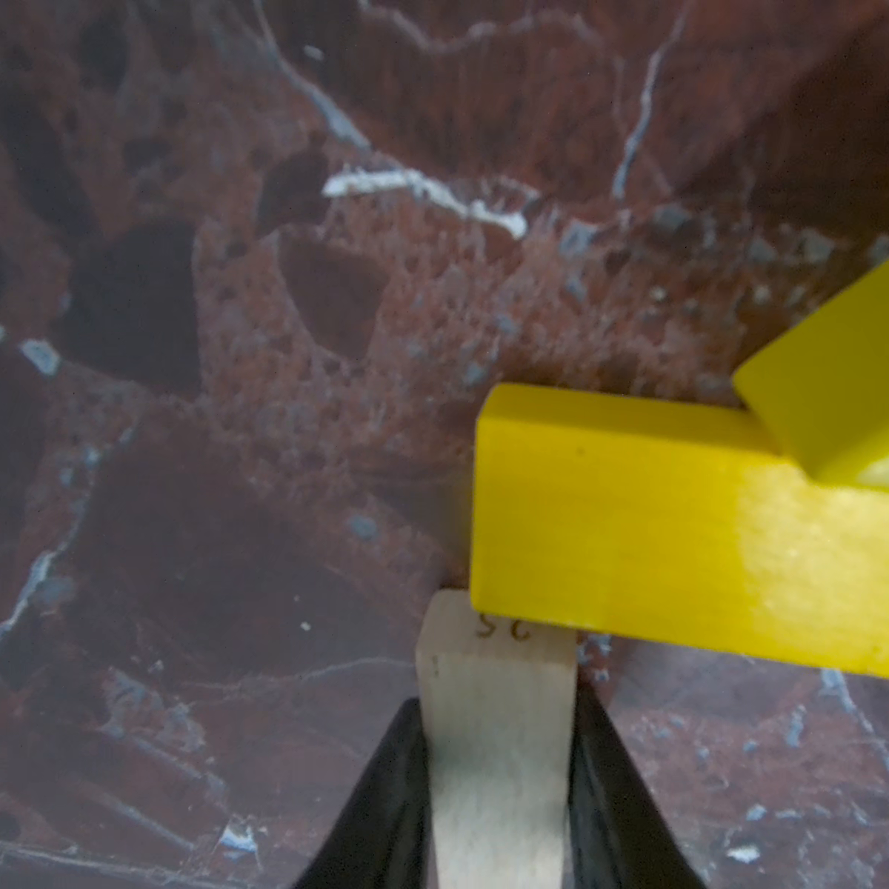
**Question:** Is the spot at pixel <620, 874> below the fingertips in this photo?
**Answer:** yes

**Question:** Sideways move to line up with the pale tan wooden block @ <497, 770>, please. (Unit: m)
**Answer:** left: 0.001

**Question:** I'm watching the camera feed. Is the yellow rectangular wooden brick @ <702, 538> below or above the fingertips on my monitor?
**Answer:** above

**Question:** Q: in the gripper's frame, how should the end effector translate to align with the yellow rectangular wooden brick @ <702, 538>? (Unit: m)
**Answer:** right: 0.025 / up: 0.050

